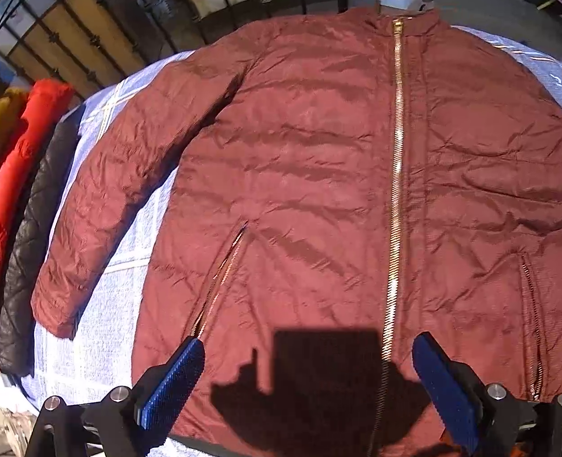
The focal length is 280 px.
- In this image, which is closer: the spot at pixel (401, 231) or the spot at pixel (132, 263)?
- the spot at pixel (401, 231)
- How far off is the spot at pixel (422, 122) from whoever took this picture?
- 0.276 m
- So which is further, the spot at pixel (494, 97) or the spot at pixel (375, 407)?
- the spot at pixel (494, 97)
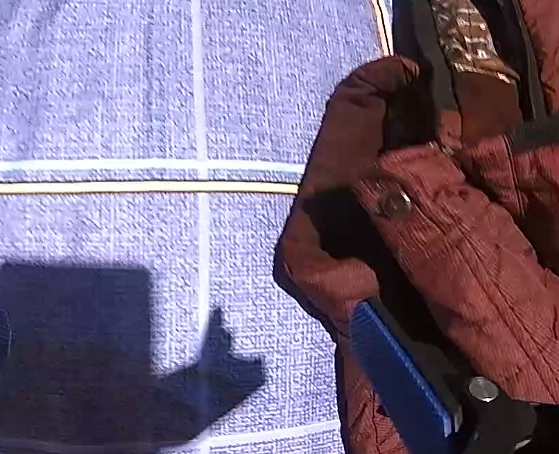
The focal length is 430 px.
- How far off is the spot at pixel (153, 3) from whoever took this picture?
- 0.223 m
